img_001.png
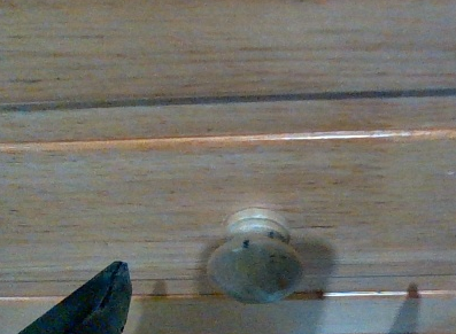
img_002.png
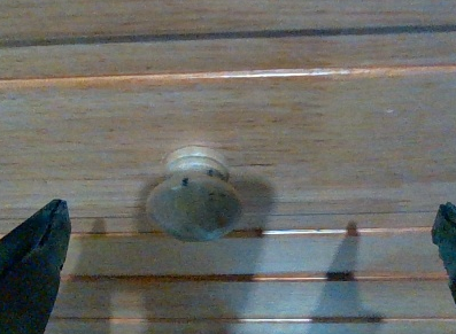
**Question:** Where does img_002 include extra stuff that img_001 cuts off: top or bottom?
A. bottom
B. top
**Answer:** A

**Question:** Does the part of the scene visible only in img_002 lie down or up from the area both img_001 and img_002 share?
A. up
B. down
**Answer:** B

